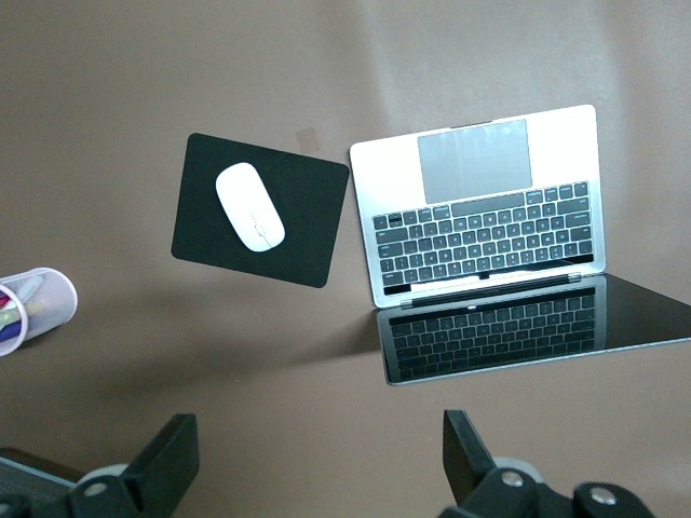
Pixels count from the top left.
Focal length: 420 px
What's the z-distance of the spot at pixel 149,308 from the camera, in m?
Roughly 0.555 metres
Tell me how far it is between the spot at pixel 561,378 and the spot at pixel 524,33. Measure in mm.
Roughly 440 millimetres
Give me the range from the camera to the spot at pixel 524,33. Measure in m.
Roughly 0.492 metres
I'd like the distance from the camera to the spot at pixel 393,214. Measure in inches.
Roughly 20.6 inches
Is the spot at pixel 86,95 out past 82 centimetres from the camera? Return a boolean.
False
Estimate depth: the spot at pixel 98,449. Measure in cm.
Roughly 59.1 centimetres
